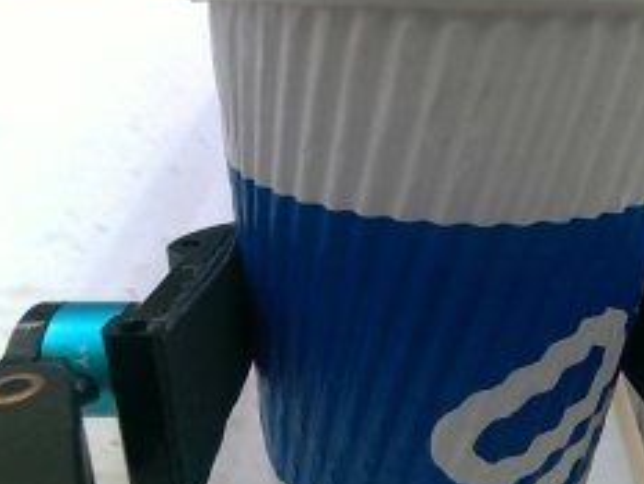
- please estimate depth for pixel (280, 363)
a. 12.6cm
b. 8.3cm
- b. 8.3cm
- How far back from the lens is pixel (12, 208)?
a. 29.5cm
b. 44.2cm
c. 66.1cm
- a. 29.5cm
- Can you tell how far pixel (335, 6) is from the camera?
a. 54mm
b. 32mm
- a. 54mm
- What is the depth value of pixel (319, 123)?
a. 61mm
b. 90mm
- a. 61mm
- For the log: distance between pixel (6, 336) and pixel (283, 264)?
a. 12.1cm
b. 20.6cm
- b. 20.6cm
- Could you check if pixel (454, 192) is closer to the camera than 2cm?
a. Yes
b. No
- b. No
